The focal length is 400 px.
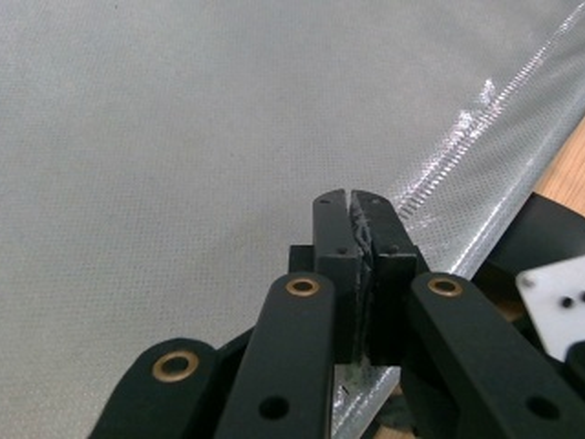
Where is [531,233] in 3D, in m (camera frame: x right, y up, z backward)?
(0.179, -0.010, -0.288)

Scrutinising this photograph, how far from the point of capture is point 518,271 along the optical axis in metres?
0.27

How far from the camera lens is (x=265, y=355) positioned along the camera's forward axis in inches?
2.33

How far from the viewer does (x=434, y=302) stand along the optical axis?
0.221 feet

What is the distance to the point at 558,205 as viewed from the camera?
300 millimetres

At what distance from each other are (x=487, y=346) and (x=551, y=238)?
0.28m

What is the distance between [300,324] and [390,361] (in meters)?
0.03

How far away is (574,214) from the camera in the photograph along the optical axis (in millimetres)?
294

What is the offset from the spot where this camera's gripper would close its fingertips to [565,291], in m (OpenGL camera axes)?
(0.095, -0.027, -0.043)

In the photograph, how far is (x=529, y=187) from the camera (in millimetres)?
118

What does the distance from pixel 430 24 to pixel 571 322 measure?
5.19 inches

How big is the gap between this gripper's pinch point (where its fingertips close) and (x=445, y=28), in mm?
105

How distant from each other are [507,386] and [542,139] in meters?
0.10

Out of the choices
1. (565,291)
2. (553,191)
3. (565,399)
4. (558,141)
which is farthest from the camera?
(553,191)

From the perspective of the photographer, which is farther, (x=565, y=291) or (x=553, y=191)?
(x=553, y=191)

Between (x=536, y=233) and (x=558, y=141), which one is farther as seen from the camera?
(x=536, y=233)

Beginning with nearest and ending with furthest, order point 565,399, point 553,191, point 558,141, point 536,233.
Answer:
point 565,399, point 558,141, point 536,233, point 553,191

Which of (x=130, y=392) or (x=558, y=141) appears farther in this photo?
(x=558, y=141)

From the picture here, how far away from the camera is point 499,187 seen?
0.12 metres

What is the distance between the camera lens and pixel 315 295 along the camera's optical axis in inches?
2.84

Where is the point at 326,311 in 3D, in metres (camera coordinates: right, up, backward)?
(0.006, -0.016, -0.068)

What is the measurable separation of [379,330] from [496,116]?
0.10 metres

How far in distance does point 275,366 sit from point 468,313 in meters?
0.03

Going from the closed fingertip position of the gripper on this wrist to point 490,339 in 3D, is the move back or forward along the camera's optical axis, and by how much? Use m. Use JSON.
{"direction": "back", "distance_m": 0.053}

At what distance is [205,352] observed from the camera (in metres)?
0.06

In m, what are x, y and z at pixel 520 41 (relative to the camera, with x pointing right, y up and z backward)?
(0.092, 0.072, -0.155)

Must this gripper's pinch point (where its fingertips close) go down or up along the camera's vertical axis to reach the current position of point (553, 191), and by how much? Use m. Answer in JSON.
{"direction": "up", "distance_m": 0.028}
